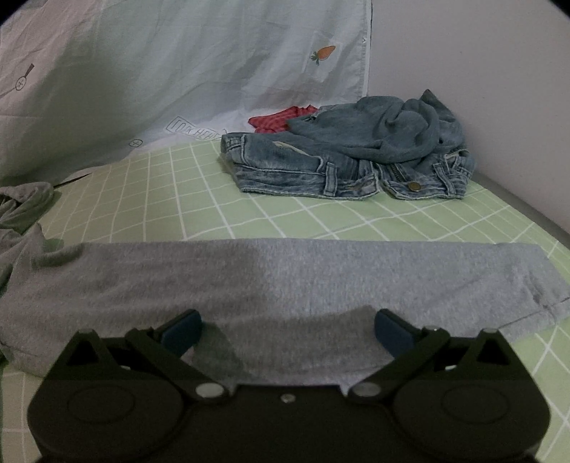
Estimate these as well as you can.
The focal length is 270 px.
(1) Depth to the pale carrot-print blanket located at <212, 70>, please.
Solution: approximately 422mm
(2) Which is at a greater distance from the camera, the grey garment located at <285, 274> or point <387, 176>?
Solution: point <387, 176>
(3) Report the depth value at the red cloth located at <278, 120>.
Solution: approximately 487mm
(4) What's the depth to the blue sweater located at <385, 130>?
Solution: approximately 375mm
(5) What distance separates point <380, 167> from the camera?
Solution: approximately 311mm
